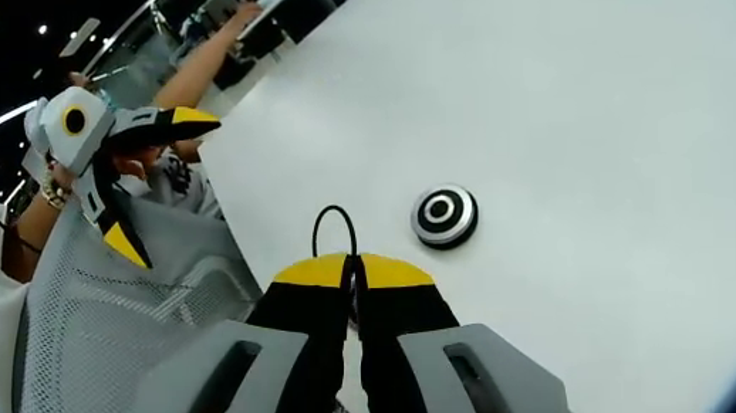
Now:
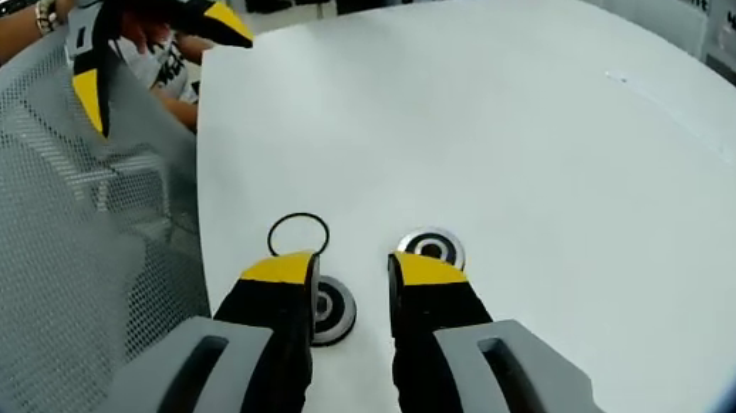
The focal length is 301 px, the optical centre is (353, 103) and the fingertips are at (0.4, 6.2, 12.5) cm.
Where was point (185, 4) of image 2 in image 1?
[154, 124]
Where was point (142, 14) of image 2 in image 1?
[127, 150]
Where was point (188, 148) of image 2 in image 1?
[225, 233]
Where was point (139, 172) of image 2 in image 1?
[206, 277]
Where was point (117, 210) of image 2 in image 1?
[200, 315]
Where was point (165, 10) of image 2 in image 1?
[143, 136]
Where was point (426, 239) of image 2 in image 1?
[434, 197]
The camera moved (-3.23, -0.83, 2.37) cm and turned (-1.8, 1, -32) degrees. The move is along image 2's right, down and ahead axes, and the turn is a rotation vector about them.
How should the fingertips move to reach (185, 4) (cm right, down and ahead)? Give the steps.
Same point in image 1: (154, 124)
Lens distortion: too large to triangulate
Estimated depth ≈ 20.2 cm
Right of the camera ≈ -13.2 cm
Down from the camera ≈ -7.8 cm
Offset = (right, down, depth) - fingertips = (-13.2, -7.8, 20.2) - (0.4, 6.2, 12.5) = (-13.6, -14.0, 7.7) cm
Is that point where the fingertips would close? no
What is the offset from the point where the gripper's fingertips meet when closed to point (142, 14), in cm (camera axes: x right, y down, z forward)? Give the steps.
Same point in image 1: (127, 150)
Lens distortion: too large to triangulate
Estimated depth ≈ 21.9 cm
Right of the camera ≈ -19.4 cm
Down from the camera ≈ -8.2 cm
Offset = (right, down, depth) - fingertips = (-19.4, -8.2, 21.9) - (0.4, 6.2, 12.5) = (-19.8, -14.4, 9.4) cm
Is that point where the fingertips would close? no
